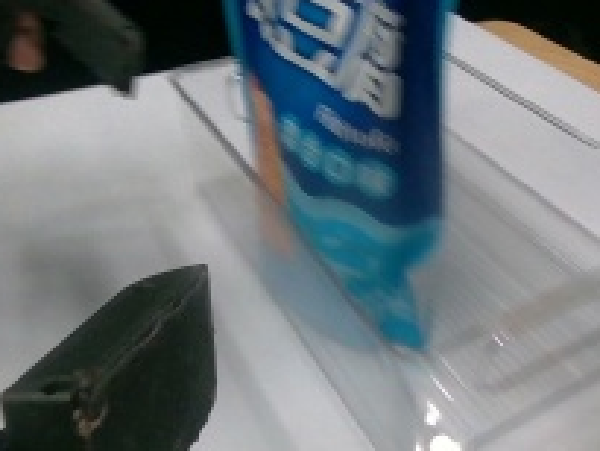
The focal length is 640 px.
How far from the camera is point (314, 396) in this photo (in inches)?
11.33

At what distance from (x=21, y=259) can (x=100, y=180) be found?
0.084 meters

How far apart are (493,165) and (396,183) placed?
225 mm

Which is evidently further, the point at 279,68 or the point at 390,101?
the point at 279,68

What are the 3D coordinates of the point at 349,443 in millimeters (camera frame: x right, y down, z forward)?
(22, 93, 265)

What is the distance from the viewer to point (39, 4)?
0.258 metres

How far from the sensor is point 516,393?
27.5 cm

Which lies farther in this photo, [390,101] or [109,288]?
[109,288]

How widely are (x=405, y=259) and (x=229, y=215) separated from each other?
17.1 centimetres

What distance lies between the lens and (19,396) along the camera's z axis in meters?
0.064

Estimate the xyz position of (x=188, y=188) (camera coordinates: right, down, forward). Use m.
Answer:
(-0.070, -0.023, 0.435)

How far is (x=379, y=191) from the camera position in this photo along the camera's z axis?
233 mm

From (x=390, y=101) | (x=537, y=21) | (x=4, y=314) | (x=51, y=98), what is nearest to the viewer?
(x=390, y=101)

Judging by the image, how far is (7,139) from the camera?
0.507 metres

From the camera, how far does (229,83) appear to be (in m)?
0.402

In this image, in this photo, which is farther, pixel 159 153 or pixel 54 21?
pixel 159 153

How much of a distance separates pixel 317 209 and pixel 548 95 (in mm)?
332

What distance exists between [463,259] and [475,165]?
0.334 feet

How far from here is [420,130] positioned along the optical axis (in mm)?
219

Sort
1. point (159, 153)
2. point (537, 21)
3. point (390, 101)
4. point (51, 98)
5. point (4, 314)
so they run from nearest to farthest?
1. point (390, 101)
2. point (4, 314)
3. point (159, 153)
4. point (51, 98)
5. point (537, 21)

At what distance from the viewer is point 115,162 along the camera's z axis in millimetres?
468

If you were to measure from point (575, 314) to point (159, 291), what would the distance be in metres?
0.275

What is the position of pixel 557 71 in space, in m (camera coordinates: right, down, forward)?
(0.226, -0.135, 0.541)
